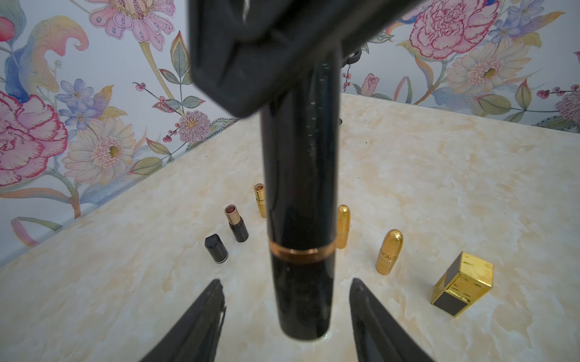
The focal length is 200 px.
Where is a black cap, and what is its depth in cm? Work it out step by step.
Location: (214, 245)
Edge pixels: (209, 236), (223, 261)
Size in the image = √((223 − 209)² + (261 − 236)²) = 29 px
Actual size ≈ 4.2 cm
Depth = focal length × actual size ÷ size in the image = 200 × 4.2 ÷ 29 = 29.0 cm
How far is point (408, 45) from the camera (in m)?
0.555
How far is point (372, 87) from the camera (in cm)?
67.4
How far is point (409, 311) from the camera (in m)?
0.225
